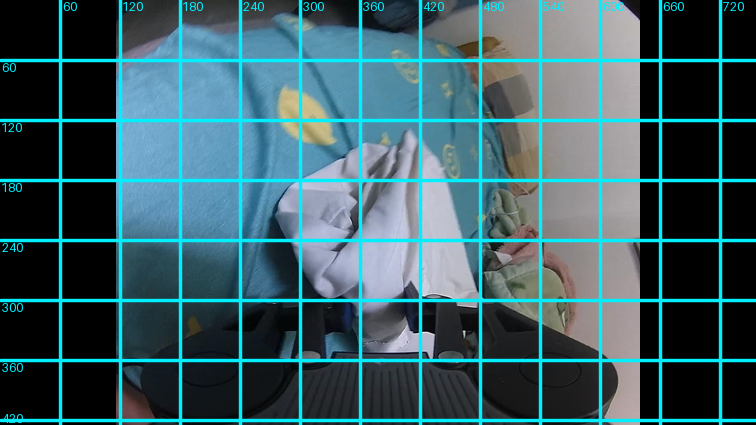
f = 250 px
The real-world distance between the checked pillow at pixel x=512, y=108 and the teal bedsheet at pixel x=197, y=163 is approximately 108 cm.
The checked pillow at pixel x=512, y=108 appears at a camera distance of 82 cm.
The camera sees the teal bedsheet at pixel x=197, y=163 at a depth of 12 cm.
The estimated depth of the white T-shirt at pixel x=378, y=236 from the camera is 14 cm.
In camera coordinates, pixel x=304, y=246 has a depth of 12 cm.
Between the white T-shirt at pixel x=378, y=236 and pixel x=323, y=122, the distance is 12 cm.
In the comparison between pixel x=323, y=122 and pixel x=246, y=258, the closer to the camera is pixel x=246, y=258.
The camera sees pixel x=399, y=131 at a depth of 30 cm.
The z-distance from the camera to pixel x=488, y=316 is 8 cm.
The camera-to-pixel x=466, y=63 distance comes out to 73 cm.
